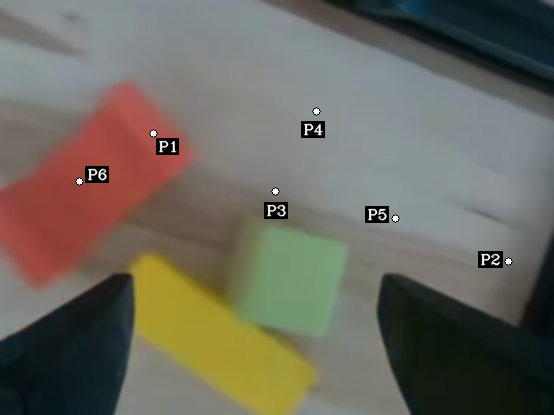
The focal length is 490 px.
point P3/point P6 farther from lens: Point P3
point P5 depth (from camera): 7.2 inches
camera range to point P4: 6.8 inches
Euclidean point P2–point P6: 6.3 inches
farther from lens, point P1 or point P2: Point P2
